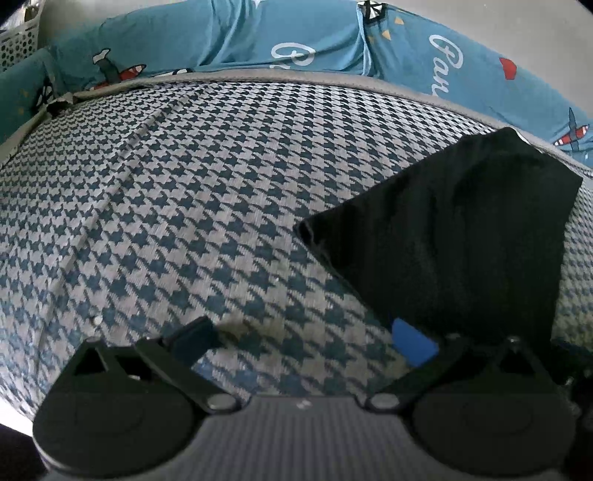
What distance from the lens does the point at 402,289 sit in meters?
0.174

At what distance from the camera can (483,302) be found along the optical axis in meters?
0.170

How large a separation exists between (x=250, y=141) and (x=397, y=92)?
0.313m

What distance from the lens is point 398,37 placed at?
367mm

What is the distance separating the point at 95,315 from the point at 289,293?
0.442 feet

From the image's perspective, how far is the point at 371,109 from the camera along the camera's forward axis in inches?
14.02

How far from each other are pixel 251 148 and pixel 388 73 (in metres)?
0.336

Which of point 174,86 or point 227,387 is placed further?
point 174,86

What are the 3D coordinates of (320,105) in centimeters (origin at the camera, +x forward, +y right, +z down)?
(34.4, 2.3, -20.8)

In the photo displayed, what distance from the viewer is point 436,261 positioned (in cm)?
19.1

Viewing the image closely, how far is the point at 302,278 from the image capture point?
18.1 centimetres

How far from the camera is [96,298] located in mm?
150

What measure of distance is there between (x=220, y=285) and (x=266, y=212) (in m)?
0.074

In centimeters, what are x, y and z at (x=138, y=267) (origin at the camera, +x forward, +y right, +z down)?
(17.1, -11.7, 0.9)

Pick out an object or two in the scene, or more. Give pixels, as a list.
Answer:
- white perforated basket (19, 41)

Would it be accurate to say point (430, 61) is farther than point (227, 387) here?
Yes

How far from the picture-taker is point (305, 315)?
165 millimetres

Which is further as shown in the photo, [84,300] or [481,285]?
[481,285]
